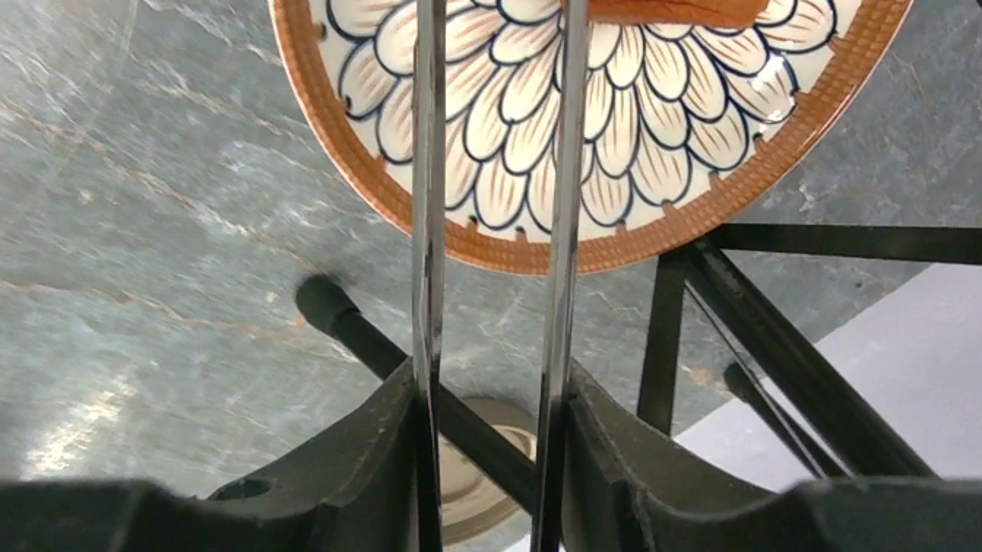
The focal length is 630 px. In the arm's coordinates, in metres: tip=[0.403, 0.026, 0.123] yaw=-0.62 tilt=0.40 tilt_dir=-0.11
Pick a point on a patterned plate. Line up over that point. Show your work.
Patterned plate: pixel (713, 101)
Spot straight below the gripper: (411, 204)
Error right in the image ≈ 0.123 m
Error up in the image ≈ 0.012 m
Image right, in the arm's axes = (cos(yaw), sin(yaw)) = (cos(-0.62), sin(-0.62)) = (0.814, -0.581)
Image up, in the arm's axes = (-sin(yaw), cos(yaw)) = (0.581, 0.814)
Move = error right * image right + error up * image up = 0.123 * (0.814, -0.581) + 0.012 * (0.581, 0.814) = (0.107, -0.062) m
Target = tip + move = (0.403, 0.026) + (0.107, -0.062) = (0.510, -0.036) m
Length of the move = sqrt(0.107^2 + (-0.062)^2) = 0.124 m
Lined up already (within 0.02 m)? 0.124 >= 0.02, so no
